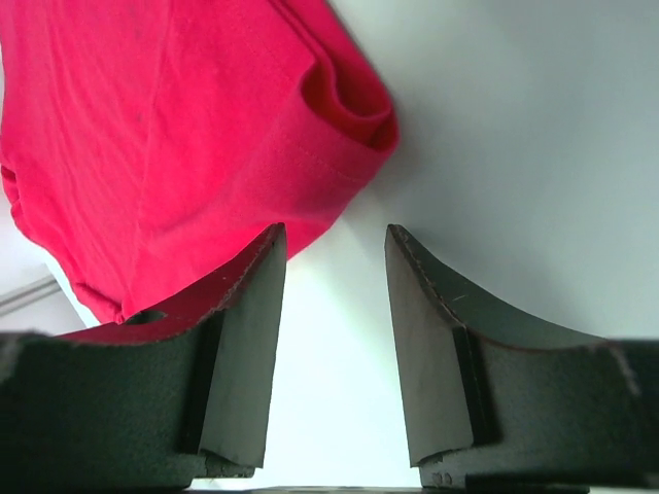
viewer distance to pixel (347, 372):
21.9 cm
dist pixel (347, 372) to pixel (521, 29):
17.7 cm
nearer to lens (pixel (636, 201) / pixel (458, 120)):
pixel (636, 201)
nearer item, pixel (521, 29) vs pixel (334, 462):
pixel (521, 29)
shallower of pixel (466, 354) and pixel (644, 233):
pixel (466, 354)
